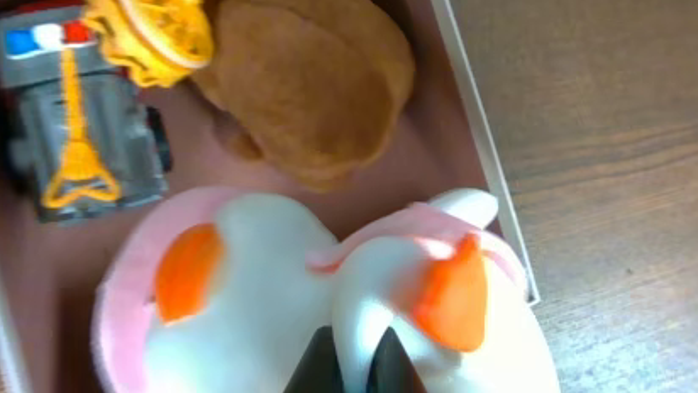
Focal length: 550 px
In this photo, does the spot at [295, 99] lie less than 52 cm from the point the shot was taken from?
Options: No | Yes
Yes
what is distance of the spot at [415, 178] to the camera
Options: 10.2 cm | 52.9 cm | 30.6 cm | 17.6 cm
30.6 cm
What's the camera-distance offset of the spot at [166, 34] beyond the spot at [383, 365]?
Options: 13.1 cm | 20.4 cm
13.1 cm
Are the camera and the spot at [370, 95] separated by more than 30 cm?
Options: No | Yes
No
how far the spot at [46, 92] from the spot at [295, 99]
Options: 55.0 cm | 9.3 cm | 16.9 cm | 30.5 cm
9.3 cm
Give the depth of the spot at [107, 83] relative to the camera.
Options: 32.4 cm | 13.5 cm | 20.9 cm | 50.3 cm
20.9 cm
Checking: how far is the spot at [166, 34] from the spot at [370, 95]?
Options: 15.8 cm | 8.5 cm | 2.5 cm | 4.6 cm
8.5 cm
